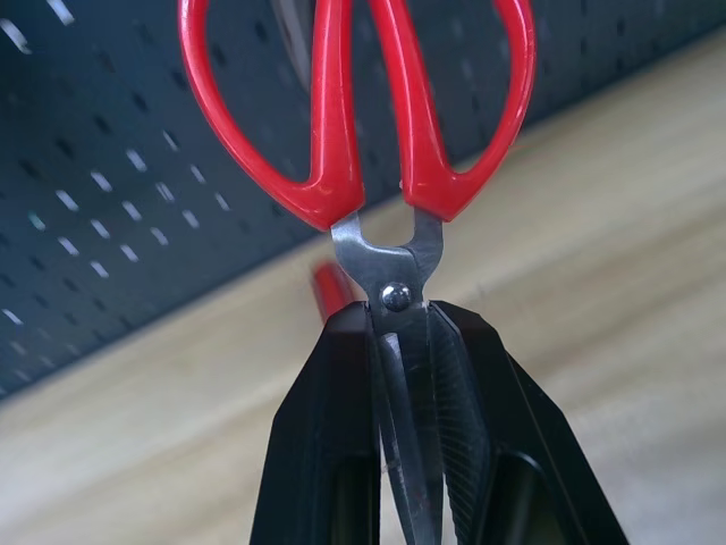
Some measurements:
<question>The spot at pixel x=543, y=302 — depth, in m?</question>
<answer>0.223m</answer>
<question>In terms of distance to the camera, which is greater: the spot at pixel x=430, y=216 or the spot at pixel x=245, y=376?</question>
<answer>the spot at pixel x=245, y=376</answer>
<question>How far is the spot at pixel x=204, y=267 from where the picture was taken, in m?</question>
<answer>0.313m</answer>
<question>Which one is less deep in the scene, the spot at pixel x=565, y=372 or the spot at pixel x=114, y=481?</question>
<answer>the spot at pixel x=565, y=372</answer>
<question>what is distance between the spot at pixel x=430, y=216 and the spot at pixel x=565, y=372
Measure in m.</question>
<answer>0.143m</answer>
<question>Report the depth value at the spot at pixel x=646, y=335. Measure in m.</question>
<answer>0.196m</answer>
